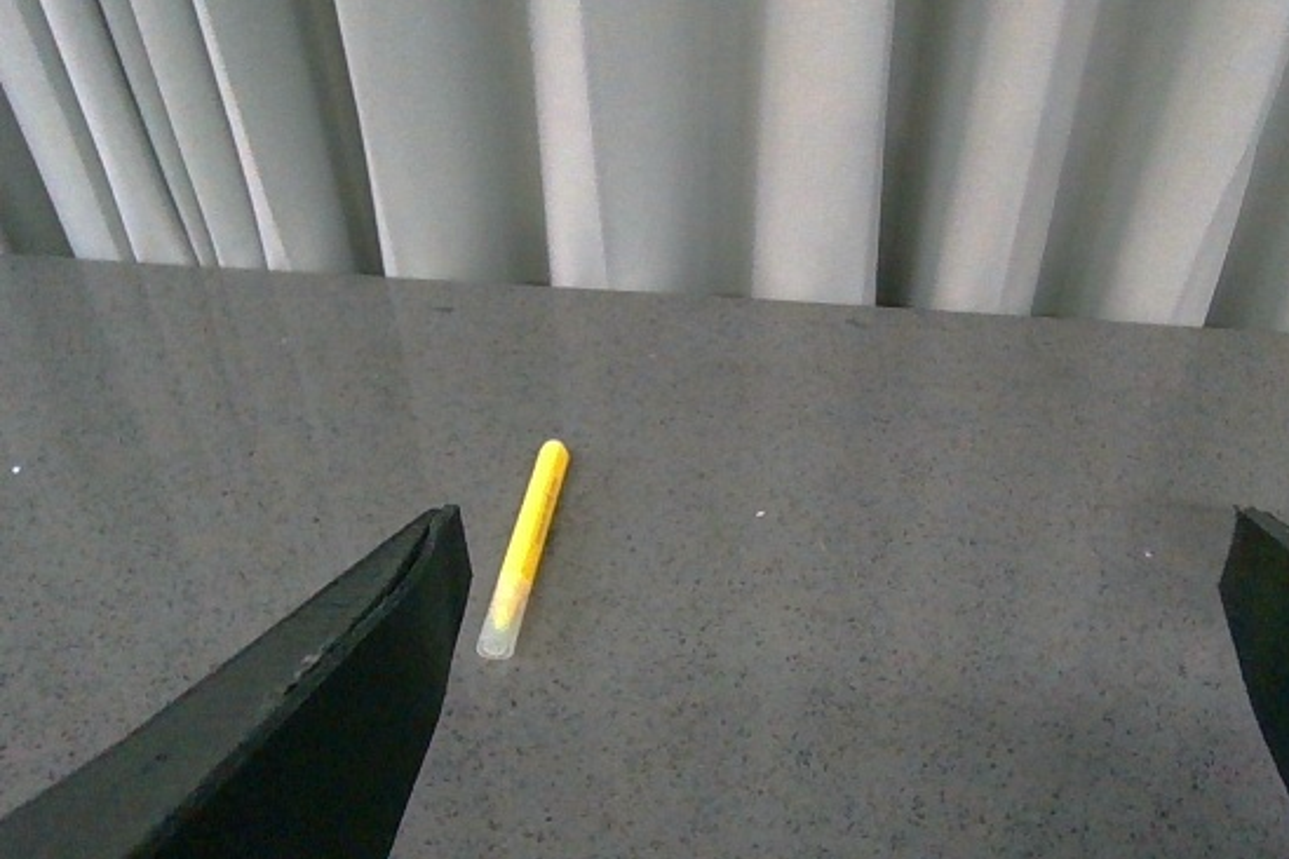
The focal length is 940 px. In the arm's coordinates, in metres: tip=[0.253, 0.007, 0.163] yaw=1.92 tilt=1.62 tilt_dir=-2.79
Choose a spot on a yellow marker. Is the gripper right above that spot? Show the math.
Yellow marker: pixel (520, 548)
Going straight down, the gripper lands: below the image
Gap right in the image ≈ -0.109 m
Gap up in the image ≈ 0.260 m
Image right, in the arm's axes = (cos(yaw), sin(yaw)) = (cos(1.92), sin(1.92)) = (-0.342, 0.940)
Image up, in the arm's axes = (-sin(yaw), cos(yaw)) = (-0.940, -0.342)
Move = gap right × image right + gap up × image up = -0.109 × (-0.342, 0.940) + 0.260 × (-0.940, -0.342) = (-0.207, -0.191) m
New position = tip + move = (0.253, 0.007) + (-0.207, -0.191) = (0.046, -0.184) m
Distance to move = √((-0.207)² + (-0.191)²) = 0.282 m
Lined up (within 0.02 m)? 0.282 ≥ 0.02, so no
